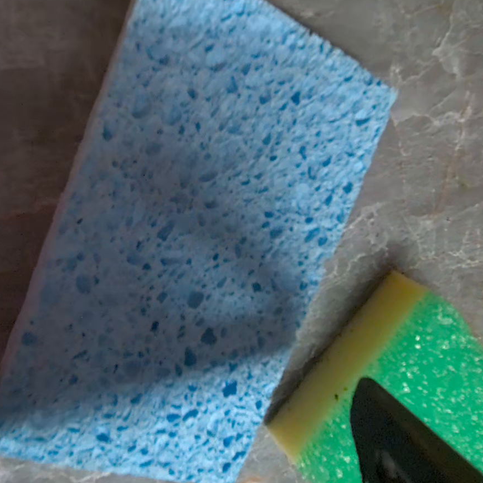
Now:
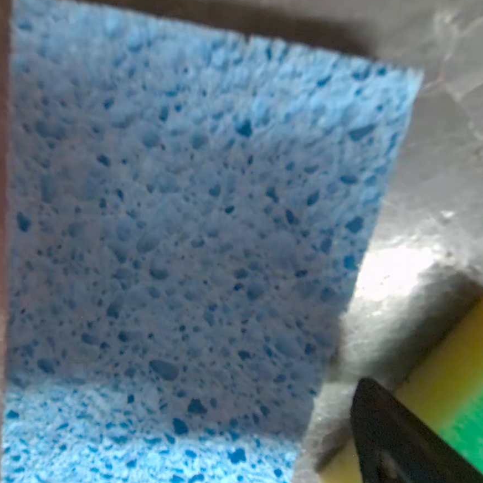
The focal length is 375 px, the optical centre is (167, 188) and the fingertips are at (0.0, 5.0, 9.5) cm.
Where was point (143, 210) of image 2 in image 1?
[211, 144]
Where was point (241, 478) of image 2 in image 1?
[228, 412]
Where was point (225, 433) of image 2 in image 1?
[225, 364]
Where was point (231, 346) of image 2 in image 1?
[249, 278]
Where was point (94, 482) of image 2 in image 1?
[94, 423]
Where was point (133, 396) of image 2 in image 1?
[157, 323]
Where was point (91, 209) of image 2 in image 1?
[171, 133]
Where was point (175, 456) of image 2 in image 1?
[178, 390]
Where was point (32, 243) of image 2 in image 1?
[110, 154]
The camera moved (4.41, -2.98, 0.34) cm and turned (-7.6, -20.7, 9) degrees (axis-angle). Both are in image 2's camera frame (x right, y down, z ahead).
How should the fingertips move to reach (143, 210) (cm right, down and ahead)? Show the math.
Match in image 1: (211, 144)
Lens distortion: small
Without the rotation = (211, 144) rotated by (7.6, 20.7, -9) degrees = (351, 65)
Parallax in x = 351 − 143 = 208 px
Pixels from centre = 351 − 167 = 184 px
Depth = (focal length × move right − pixels from centre × move ahead) ÷ parallax = (375 × 4.41 − 184 × 0.34) ÷ 208 = (1653.75 − 62.56) ÷ 208 = 1591.19 ÷ 208 = 7.6 cm
Right of the camera = (x − centre x) × depth ÷ focal length = (143 − 167) × 7.6 ÷ 375 = -0.5 cm
Down from the camera = (y − centre y) × depth ÷ focal length = (210 − 188) × 7.6 ÷ 375 = 0.4 cm
From the fingertips = (right, down, depth) − fingertips = (-0.5, 0.4, 7.6) − (0.0, 5.0, 9.5) = (-0.5, -4.6, -1.9) cm
Between the fingers? no
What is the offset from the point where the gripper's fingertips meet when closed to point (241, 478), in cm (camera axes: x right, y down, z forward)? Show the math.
Match in image 1: (228, 412)
Lens distortion: small
Without the rotation = (228, 412) rotated by (7.6, 20.7, -9) degrees = (408, 352)
Parallax in x = 408 − 241 = 167 px
Pixels from centre = 408 − 167 = 241 px
Depth = (focal length × move right − pixels from centre × move ahead) ÷ parallax = (375 × 4.41 − 241 × 0.34) ÷ 167 = (1653.75 − 81.94) ÷ 167 = 1571.81 ÷ 167 = 9.4 cm
Right of the camera ≈ 1.9 cm
Down from the camera ≈ 6.8 cm
From the fingertips = (right, down, depth) − fingertips = (1.9, 6.8, 9.4) − (0.0, 5.0, 9.5) = (1.9, 1.8, -0.1) cm
Between the fingers? maybe
